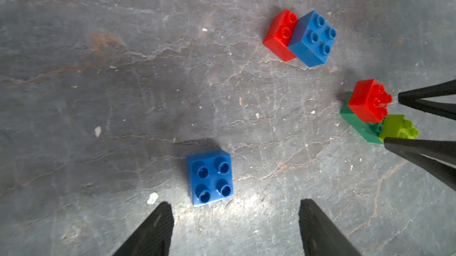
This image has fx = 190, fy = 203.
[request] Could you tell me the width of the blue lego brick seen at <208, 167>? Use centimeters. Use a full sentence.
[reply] The real-world width of the blue lego brick seen at <208, 167> is close to 3.3 centimeters.
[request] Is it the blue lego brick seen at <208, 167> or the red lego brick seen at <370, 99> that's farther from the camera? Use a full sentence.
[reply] Out of the blue lego brick seen at <208, 167> and the red lego brick seen at <370, 99>, the one further from the camera is the red lego brick.
